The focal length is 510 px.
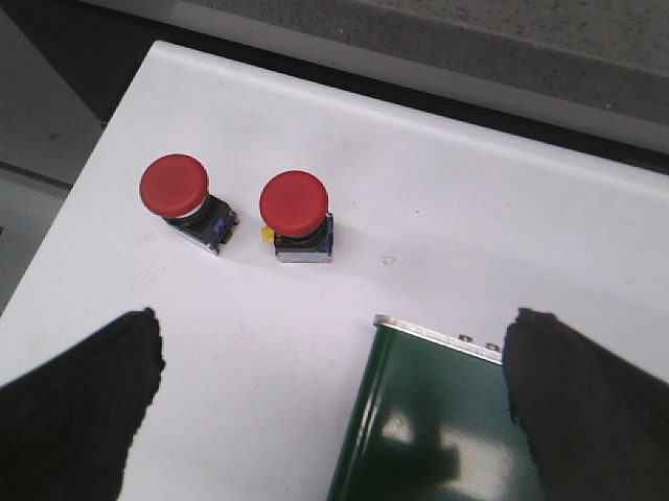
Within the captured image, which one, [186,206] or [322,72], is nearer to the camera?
[186,206]

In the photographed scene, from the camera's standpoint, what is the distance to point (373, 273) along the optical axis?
1.101ft

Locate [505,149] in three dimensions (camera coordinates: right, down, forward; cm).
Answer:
(12.0, -5.5, 36.3)

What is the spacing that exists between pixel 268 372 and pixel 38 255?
7.03 inches

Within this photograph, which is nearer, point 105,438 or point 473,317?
point 105,438

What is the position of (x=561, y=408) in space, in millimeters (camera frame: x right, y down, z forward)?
(37, 30, 85)

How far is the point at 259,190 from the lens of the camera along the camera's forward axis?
0.36 m

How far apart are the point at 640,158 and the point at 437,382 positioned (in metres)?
0.23

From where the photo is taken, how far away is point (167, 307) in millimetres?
335

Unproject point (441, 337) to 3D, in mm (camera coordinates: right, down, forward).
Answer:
(52, 54, 252)

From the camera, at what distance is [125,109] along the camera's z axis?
1.279 feet

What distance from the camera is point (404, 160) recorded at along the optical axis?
36.4cm

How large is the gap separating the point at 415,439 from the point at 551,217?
0.600 feet

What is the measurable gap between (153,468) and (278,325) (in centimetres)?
10.8

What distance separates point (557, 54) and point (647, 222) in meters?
0.14

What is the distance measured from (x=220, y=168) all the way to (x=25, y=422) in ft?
1.04

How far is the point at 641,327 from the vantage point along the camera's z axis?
1.034ft

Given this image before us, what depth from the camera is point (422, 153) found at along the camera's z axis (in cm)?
36.5

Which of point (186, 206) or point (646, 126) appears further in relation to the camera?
point (646, 126)

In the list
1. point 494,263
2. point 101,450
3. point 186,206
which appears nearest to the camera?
point 101,450

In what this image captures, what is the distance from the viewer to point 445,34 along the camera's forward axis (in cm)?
29.5

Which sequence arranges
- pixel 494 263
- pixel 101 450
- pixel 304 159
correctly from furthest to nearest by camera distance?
pixel 304 159, pixel 494 263, pixel 101 450

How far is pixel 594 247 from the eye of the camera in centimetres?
33.4
